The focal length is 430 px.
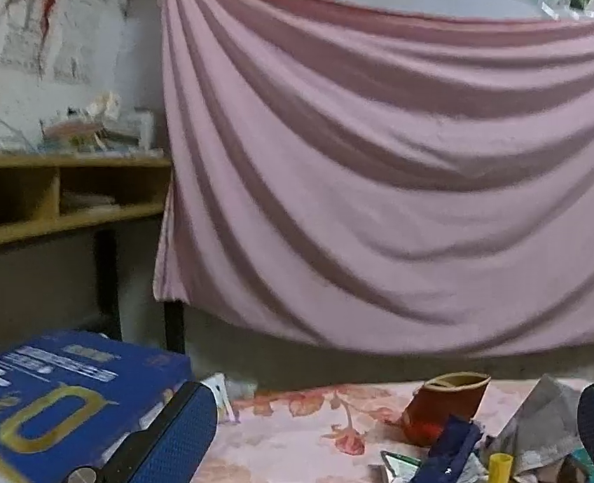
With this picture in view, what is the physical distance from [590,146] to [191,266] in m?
1.198

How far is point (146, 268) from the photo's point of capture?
141.9 cm

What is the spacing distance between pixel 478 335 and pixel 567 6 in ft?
3.400

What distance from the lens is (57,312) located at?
4.085 ft

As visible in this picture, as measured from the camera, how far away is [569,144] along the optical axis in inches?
39.02

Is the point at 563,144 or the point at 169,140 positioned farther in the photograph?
the point at 169,140

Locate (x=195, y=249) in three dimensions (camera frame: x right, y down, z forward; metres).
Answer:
(-0.295, 0.020, 1.217)

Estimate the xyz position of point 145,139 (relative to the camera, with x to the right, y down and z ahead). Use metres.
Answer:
(-0.479, -0.312, 1.254)

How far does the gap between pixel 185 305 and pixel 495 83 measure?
116.6 cm

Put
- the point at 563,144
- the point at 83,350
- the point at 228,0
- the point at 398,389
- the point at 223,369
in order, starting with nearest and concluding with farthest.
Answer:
the point at 83,350
the point at 398,389
the point at 563,144
the point at 228,0
the point at 223,369

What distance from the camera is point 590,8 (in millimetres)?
950

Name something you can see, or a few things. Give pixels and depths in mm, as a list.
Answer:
- blue box (39, 408): 200 mm
- yellow cap (498, 472): 237 mm

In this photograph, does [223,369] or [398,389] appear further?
[223,369]

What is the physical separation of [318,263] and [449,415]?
2.831 ft

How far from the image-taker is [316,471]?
0.886 feet

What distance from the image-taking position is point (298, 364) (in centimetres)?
133.3

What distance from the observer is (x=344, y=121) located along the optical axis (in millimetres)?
1125

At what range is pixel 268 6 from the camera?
1.135 m
